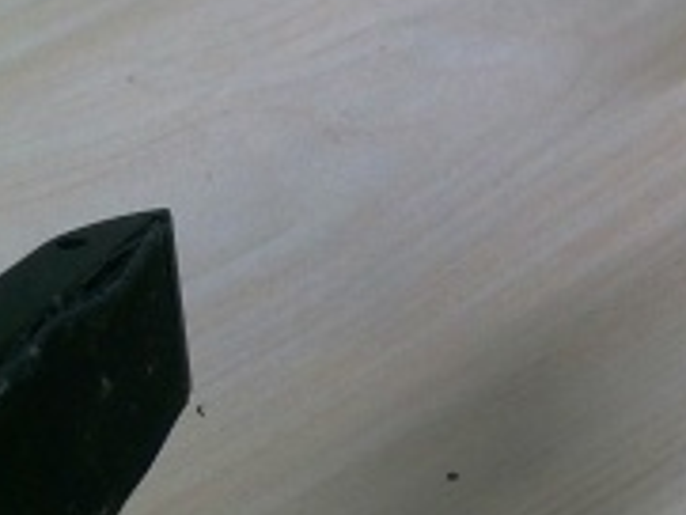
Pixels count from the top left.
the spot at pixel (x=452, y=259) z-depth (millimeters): 160
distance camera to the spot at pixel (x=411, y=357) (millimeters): 158
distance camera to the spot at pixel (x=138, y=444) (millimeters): 89
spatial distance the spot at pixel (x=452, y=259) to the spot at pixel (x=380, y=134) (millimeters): 30
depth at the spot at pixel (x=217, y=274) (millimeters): 168
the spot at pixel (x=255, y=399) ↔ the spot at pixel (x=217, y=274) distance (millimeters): 25
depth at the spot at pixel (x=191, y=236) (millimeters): 170
